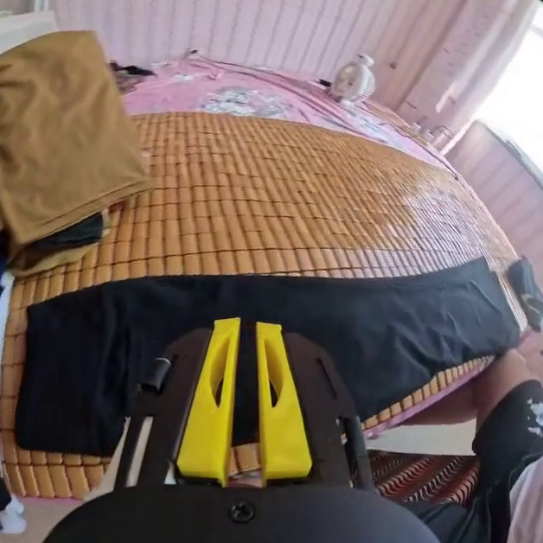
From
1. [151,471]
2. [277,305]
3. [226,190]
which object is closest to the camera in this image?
[151,471]

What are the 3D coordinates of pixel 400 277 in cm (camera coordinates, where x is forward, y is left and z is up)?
(43.6, -24.6, -0.4)

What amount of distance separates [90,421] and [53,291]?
0.626 ft

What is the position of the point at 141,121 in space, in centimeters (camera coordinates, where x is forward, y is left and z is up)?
(56.3, 34.2, 43.5)

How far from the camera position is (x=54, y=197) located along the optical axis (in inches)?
8.49

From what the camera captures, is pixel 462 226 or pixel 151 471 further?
pixel 462 226

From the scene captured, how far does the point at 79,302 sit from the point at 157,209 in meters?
0.20

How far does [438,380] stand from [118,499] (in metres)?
0.46

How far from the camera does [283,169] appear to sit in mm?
538

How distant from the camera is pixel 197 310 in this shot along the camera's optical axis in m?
0.27

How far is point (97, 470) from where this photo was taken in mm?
155

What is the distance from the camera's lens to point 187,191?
414 mm

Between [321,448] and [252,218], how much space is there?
385 mm

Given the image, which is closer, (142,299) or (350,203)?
(142,299)

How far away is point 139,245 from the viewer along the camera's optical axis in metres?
0.32

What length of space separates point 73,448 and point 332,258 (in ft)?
1.45

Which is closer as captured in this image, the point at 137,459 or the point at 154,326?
the point at 137,459

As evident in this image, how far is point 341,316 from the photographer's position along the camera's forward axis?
0.34m

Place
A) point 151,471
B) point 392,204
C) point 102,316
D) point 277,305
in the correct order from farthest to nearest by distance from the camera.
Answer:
point 392,204
point 277,305
point 102,316
point 151,471

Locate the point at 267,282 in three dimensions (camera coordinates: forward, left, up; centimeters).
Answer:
(32.5, 0.5, -1.4)

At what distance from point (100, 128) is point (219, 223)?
23.2 cm

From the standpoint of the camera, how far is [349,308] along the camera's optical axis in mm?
351

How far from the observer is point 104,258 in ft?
0.97
